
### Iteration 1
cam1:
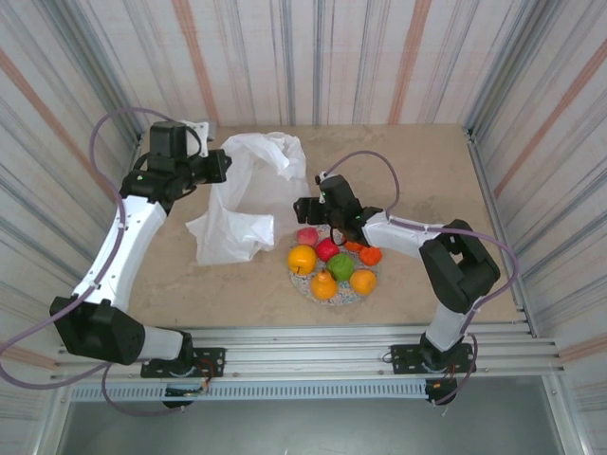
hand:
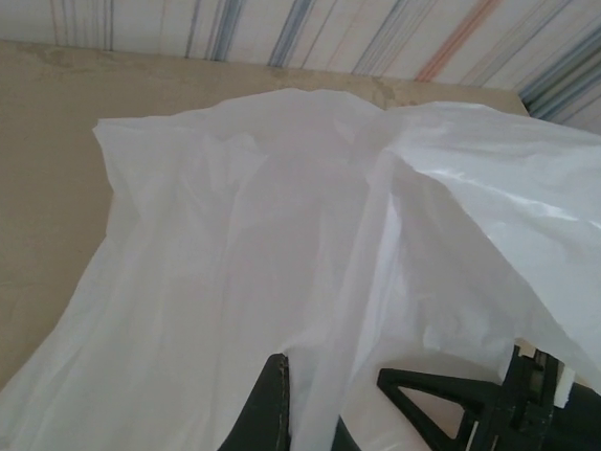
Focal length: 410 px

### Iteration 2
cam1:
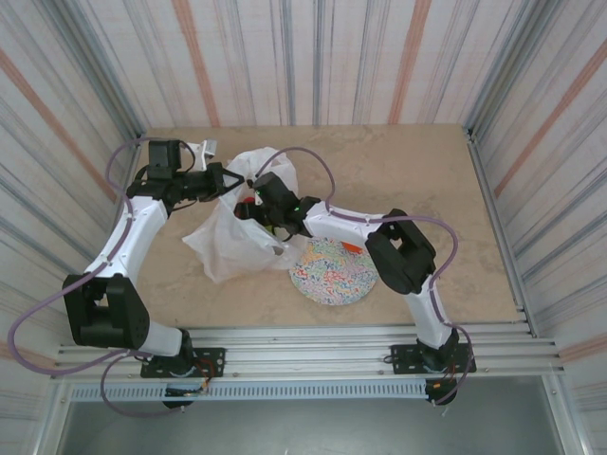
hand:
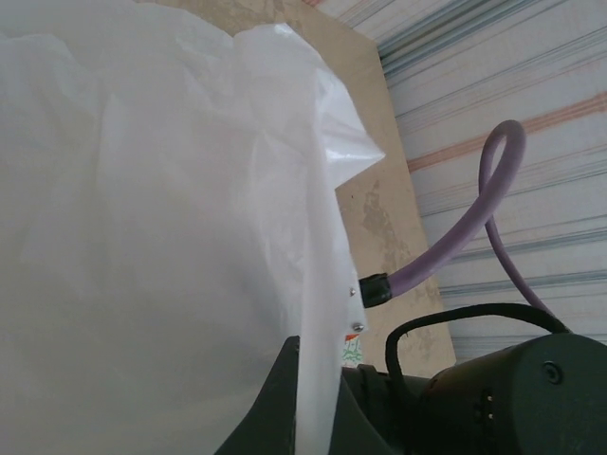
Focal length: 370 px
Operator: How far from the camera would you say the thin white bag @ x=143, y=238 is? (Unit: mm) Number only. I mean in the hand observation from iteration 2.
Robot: 301
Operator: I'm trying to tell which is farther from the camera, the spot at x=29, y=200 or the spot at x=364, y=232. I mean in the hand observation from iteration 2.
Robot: spot at x=364, y=232
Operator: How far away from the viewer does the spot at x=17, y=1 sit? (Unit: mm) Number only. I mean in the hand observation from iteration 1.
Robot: 385
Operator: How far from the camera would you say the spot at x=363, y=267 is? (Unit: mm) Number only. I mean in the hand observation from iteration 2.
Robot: 566
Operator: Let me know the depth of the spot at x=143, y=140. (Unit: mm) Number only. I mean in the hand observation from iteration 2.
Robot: 305
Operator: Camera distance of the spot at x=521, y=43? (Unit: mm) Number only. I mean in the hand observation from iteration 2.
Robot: 681
